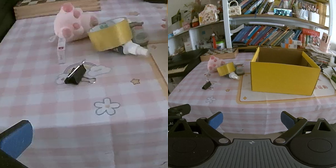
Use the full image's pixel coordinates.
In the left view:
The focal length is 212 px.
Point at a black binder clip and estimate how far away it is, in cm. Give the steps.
Location: (76, 74)
Opposite edges: (70, 84), (84, 65)
Size in pixels = √((84 - 70)² + (84 - 65)²) = 24 px
Real size ≈ 4.4 cm
Distance from the camera = focal length · real size / size in pixels = 212 · 4.4 / 24 = 38.9 cm
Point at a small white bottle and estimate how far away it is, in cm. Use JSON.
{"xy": [135, 51], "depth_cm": 41.2}
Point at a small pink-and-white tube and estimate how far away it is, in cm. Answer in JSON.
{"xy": [61, 52], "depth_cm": 41.6}
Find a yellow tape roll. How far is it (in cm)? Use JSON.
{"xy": [110, 38], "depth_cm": 40.9}
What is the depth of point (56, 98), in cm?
34.5
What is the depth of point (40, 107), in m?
0.33
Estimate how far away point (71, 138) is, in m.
0.31
